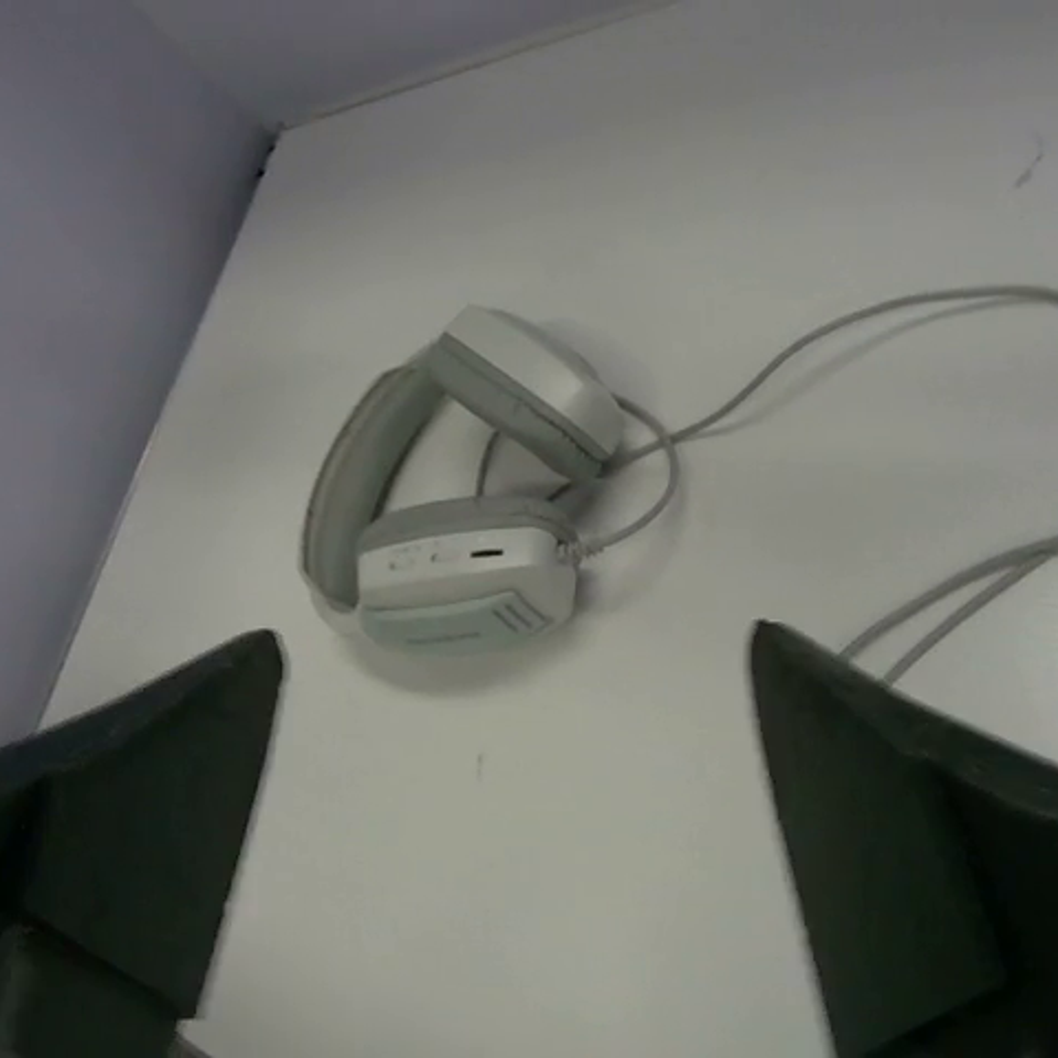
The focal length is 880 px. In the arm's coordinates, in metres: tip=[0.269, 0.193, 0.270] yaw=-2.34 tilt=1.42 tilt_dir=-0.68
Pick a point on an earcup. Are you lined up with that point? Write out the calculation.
Earcup: at (468, 380)
Spot straight below the gripper: (883, 852)
Gap right in the picture ~ -0.126 m
Gap up in the picture ~ 0.215 m
Picture right, in the arm's axes = (cos(yaw), sin(yaw)) = (cos(-2.34), sin(-2.34)) = (-0.696, -0.718)
Picture up, in the arm's axes = (-sin(yaw), cos(yaw)) = (0.718, -0.696)
Move = gap right * picture right + gap up * picture up = -0.126 * (-0.696, -0.718) + 0.215 * (0.718, -0.696) = (0.242, -0.059) m
Goal = tip + move = (0.269, 0.193) + (0.242, -0.059) = (0.511, 0.134) m
Length of the move = sqrt(0.242**2 + (-0.059)**2) = 0.249 m
Lined up (within 0.02 m)? 0.249 >= 0.02, so no
